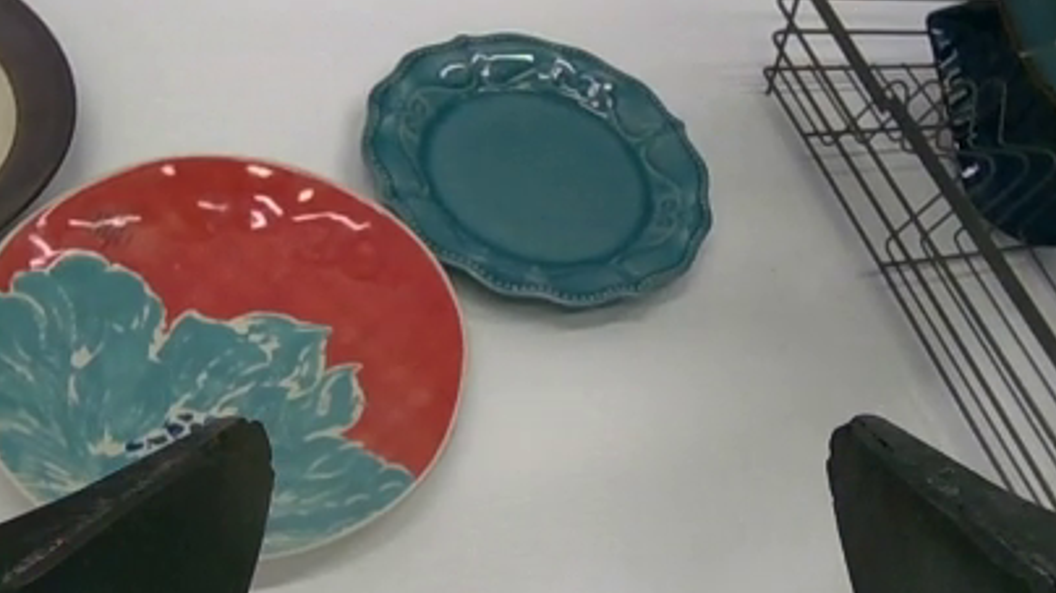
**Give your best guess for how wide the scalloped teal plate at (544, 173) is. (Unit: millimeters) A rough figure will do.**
Roughly 203 millimeters

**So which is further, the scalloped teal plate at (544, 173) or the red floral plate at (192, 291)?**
The scalloped teal plate

